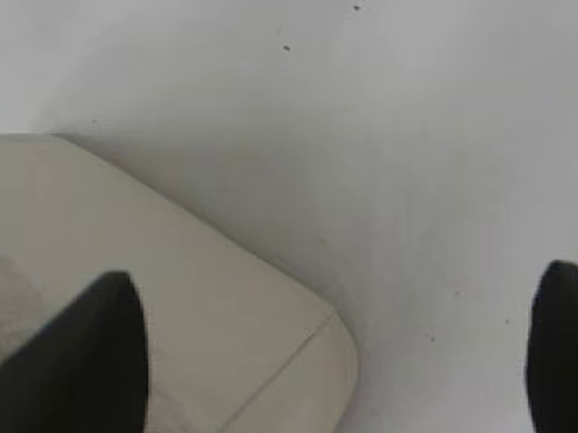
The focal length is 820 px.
Please tell me the depth of the surface at 313,209 as seen from the camera. Use centimeters. Reply in plain English.
Estimated at 30.1 cm.
How far are the surface at 460,182 and the surface at 453,162 from each other in centimeters? Reply in plain English.
Roughly 0.7 cm.
Checking: how far is the surface at 453,162 from my camera right now in centimeters? Reply in plain English.
28.2 cm.
Determine the distance from the surface at 269,35 to the surface at 473,303. Use centimeters. Reply in plain English.
Approximately 12.2 cm.
